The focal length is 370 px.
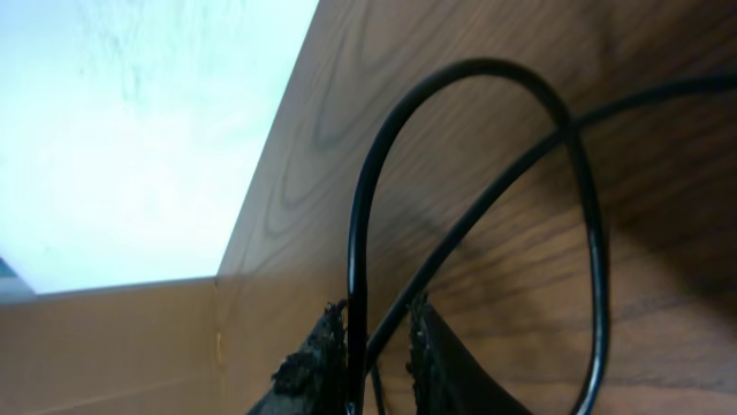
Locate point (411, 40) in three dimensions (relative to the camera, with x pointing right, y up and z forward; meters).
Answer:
(0.026, 0.093, 0.211)

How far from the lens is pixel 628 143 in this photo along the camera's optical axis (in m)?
0.11

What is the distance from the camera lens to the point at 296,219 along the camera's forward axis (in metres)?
0.39

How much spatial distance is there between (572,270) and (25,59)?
0.42 m

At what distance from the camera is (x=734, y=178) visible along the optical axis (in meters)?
0.09

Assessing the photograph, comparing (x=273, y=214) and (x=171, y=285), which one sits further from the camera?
(x=171, y=285)

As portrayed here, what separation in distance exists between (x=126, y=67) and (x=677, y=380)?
422 mm

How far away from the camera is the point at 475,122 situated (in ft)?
0.56

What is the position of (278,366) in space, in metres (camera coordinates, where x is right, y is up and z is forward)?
(-0.105, -0.192, 0.447)

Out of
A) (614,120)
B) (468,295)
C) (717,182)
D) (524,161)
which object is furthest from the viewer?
(468,295)

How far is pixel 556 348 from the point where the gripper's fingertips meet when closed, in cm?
8.3

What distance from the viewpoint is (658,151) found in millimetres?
107

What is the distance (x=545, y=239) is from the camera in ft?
0.46

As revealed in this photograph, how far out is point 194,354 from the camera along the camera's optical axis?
0.83 meters

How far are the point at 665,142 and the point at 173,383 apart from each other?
927 millimetres

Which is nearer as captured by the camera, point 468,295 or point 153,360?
point 468,295

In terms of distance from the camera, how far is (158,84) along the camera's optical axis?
1.185 feet

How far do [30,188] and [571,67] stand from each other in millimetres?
594

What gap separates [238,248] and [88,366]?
42.7cm

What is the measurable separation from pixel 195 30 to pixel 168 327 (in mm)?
727

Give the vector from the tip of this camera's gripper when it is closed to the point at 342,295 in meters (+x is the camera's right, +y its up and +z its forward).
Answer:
(-0.017, -0.035, 0.197)

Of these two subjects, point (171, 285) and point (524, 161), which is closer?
point (524, 161)

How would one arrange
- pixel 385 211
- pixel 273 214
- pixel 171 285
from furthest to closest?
pixel 171 285 → pixel 273 214 → pixel 385 211

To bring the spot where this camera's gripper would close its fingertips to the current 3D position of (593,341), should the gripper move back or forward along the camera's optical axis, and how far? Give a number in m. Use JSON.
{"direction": "forward", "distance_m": 0.028}

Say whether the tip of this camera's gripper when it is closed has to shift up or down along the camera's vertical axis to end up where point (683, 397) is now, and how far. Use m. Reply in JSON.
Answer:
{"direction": "down", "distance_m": 0.018}

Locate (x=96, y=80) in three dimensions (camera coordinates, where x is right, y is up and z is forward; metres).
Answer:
(-0.249, 0.116, 0.342)

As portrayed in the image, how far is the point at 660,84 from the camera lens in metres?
0.11
